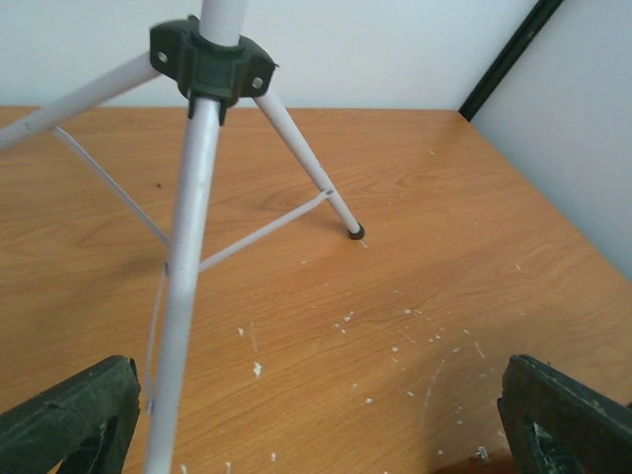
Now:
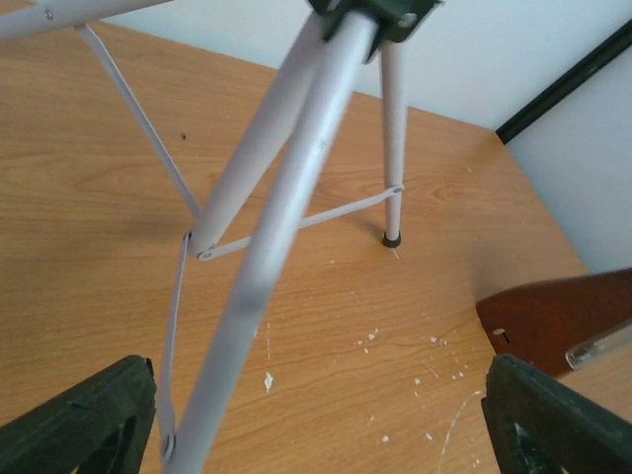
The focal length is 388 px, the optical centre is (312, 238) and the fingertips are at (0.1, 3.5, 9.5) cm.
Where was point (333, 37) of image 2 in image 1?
[193, 115]
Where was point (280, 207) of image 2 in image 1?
[183, 234]
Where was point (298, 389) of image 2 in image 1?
[285, 371]
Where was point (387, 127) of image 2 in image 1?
[292, 148]
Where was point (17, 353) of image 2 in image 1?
[52, 378]
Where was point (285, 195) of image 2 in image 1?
[185, 225]
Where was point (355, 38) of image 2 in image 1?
[206, 113]
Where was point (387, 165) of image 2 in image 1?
[310, 175]
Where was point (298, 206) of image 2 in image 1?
[196, 233]
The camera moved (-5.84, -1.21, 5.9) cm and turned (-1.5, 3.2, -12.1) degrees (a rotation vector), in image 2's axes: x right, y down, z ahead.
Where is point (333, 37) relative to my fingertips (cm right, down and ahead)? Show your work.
In image 1: (193, 115)
Lens distortion: small
Corrected for the turn = (193, 115) rotated by (1.5, -3.2, 12.1) degrees = (198, 76)
Shift in x = 198 - 333 = -135 px
Pixels from centre = 198 - 312 = -114 px
Depth = (focal length * move right - pixels from centre * move ahead) / shift = (388 * (-5.84) - (-114) * 5.9) / (-135) = (-2265.92 - (-672.6)) / (-135) = -1593.32 / (-135) = 11.8 cm
Right of the camera = (x - centre x) * depth / focal length = (333 - 312) * 11.8 / 388 = 0.6 cm
Down from the camera = (y - centre y) * depth / focal length = (37 - 238) * 11.8 / 388 = -6.1 cm
Offset = (right, down, depth) - fingertips = (0.6, -6.1, 11.8) - (0.1, 3.5, 9.5) = (0.5, -9.6, 2.3) cm
Between the fingers? no
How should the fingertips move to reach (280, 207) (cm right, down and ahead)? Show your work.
In image 1: (183, 234)
Lens distortion: small
Corrected for the turn = (183, 234) rotated by (1.5, -3.2, 12.1) degrees = (163, 194)
Shift in x = 163 - 280 = -117 px
Pixels from centre = 163 - 312 = -149 px
Depth = (focal length * move right - pixels from centre * move ahead) / shift = (388 * (-5.84) - (-149) * 5.9) / (-117) = (-2265.92 - (-879.1)) / (-117) = -1386.82 / (-117) = 11.9 cm
Right of the camera = (x - centre x) * depth / focal length = (280 - 312) * 11.9 / 388 = -1.0 cm
Down from the camera = (y - centre y) * depth / focal length = (207 - 238) * 11.9 / 388 = -1.0 cm
Offset = (right, down, depth) - fingertips = (-1.0, -1.0, 11.9) - (0.1, 3.5, 9.5) = (-1.1, -4.5, 2.4) cm
Between the fingers? no
